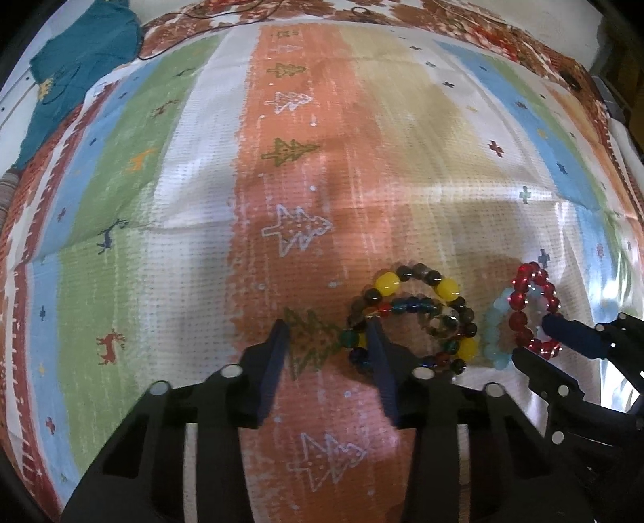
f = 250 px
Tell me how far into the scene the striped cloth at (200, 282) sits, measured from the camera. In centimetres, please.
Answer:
approximately 13.2 centimetres
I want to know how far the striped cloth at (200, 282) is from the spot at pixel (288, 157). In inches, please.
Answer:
approximately 4.0 inches
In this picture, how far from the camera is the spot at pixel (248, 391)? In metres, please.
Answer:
approximately 0.071 metres
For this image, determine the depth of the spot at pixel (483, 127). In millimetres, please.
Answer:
approximately 185 millimetres
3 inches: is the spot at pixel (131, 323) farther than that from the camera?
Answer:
yep
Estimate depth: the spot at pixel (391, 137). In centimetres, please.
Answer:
approximately 17.4 centimetres
